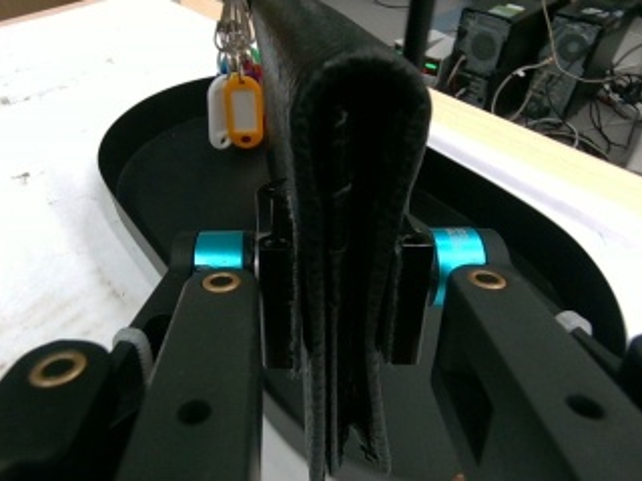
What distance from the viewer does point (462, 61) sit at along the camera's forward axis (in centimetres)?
147.6

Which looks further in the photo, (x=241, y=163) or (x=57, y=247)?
(x=241, y=163)

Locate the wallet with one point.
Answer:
(352, 201)

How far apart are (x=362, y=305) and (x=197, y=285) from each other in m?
0.032

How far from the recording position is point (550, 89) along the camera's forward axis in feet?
4.818

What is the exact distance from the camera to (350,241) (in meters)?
0.079

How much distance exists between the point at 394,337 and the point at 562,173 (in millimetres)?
266

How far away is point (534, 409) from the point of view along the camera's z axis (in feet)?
0.172

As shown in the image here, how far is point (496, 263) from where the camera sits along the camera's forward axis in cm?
9.1

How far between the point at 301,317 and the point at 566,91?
163.9 cm

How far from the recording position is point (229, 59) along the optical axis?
25.1 cm

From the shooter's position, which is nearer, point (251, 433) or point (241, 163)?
point (251, 433)

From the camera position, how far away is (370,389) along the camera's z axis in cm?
9.4

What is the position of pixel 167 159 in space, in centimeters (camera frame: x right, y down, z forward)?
(-10.2, -5.4, 28.3)

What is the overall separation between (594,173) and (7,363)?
360mm

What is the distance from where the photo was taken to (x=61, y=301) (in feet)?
0.672

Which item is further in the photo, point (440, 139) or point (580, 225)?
point (440, 139)

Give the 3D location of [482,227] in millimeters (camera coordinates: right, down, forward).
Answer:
(86, -7, 239)
